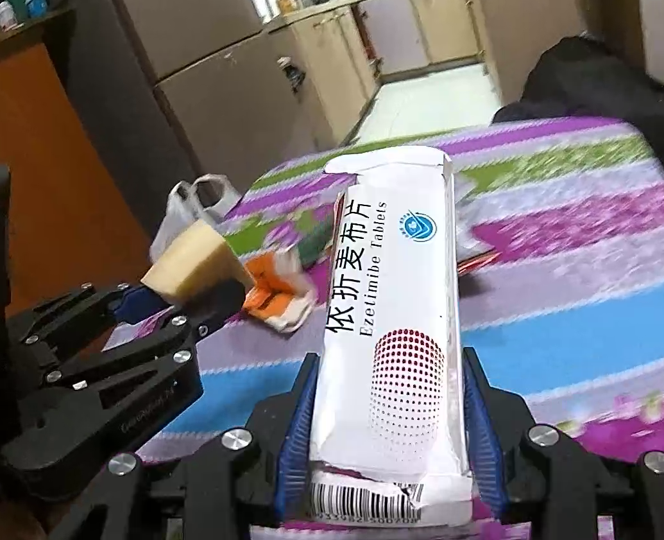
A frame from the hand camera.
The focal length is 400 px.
Depth comparison between the surface at (422, 178) and the long white tablet box at (394, 333): which is farther?
Options: the surface at (422, 178) | the long white tablet box at (394, 333)
the surface at (422, 178)
Depth comparison between the surface at (348, 300) and the surface at (478, 213): which is farther?
Options: the surface at (348, 300) | the surface at (478, 213)
the surface at (478, 213)
Depth comparison between the surface at (462, 70) and the surface at (136, 56): which is farther?
Options: the surface at (136, 56) | the surface at (462, 70)
the surface at (462, 70)
Depth comparison between the surface at (265, 446) and the surface at (312, 379): which is farther?
Options: the surface at (312, 379) | the surface at (265, 446)
the surface at (312, 379)
Please determine how far apart the surface at (478, 213) and the surface at (422, 178) are.
Options: 239 mm | 378 mm
239 mm
Could you tell me how far apart the long white tablet box at (394, 333) and the surface at (136, 56) really are?
Options: 496 mm | 247 mm | 999 mm
999 mm
